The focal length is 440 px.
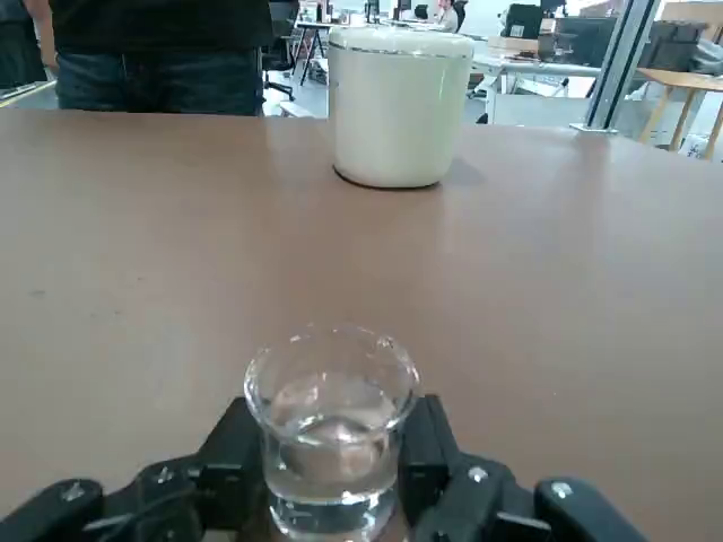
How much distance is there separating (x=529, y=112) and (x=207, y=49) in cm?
226.3

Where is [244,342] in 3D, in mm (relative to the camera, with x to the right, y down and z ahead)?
(-62, 35, 225)

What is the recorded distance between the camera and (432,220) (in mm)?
377

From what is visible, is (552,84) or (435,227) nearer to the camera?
(435,227)

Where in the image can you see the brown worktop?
[542, 283]

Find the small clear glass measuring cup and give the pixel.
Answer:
(330, 427)

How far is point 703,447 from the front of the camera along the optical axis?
18.8cm

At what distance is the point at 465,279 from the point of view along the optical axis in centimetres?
29.7

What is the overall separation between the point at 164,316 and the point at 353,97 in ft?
0.854

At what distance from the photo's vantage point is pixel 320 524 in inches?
4.90

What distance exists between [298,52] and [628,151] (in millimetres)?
5277

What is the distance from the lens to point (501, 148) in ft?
2.011

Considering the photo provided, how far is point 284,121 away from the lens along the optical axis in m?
0.649

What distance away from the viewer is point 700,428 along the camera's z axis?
198mm

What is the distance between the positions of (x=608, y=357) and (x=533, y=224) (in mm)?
178

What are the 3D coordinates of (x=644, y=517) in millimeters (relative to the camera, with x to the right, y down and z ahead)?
(102, 89, 159)

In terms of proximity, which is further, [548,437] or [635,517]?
[548,437]

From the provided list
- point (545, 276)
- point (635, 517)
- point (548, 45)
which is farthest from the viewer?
point (548, 45)

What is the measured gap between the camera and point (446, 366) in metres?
0.221
